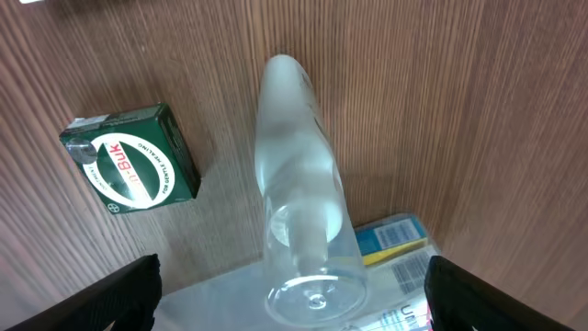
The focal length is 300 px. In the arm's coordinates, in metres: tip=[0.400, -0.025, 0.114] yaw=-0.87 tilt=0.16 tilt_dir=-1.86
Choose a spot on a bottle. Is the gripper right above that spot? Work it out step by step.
Bottle: at (313, 265)
Going straight down, the gripper lands at: (291, 271)
Gap right in the image ~ 0.006 m
Gap up in the image ~ 0.012 m
Image right, in the arm's axes = (cos(yaw), sin(yaw)) = (cos(-0.87), sin(-0.87)) = (0.645, -0.764)
Image up, in the arm's axes = (-sin(yaw), cos(yaw)) = (0.764, 0.645)
Move = gap right * image right + gap up * image up = 0.006 * (0.645, -0.764) + 0.012 * (0.764, 0.645) = (0.013, 0.003) m
New position = tip + move = (0.400, -0.025) + (0.013, 0.003) = (0.413, -0.022) m
Distance to move = sqrt(0.013**2 + 0.003**2) = 0.013 m
Lined up (within 0.02 m)? 0.013 < 0.02, so yes
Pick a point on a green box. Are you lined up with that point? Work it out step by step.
Green box: at (125, 146)
Going straight down, the gripper lands at: (291, 271)
Gap right in the image ~ -0.091 m
Gap up in the image ~ -0.009 m (measured parallel to the ground, though from here the point appears above the landing spot)
Image right, in the arm's axes = (cos(yaw), sin(yaw)) = (cos(-0.87), sin(-0.87)) = (0.645, -0.764)
Image up, in the arm's axes = (-sin(yaw), cos(yaw)) = (0.764, 0.645)
Move = gap right * image right + gap up * image up = -0.091 * (0.645, -0.764) + (-0.009) * (0.764, 0.645) = (-0.066, 0.064) m
New position = tip + move = (0.400, -0.025) + (-0.066, 0.064) = (0.334, 0.039) m
Distance to move = sqrt((-0.066)**2 + 0.064**2) = 0.092 m
Lined up (within 0.02 m)? 0.092 >= 0.02, so no
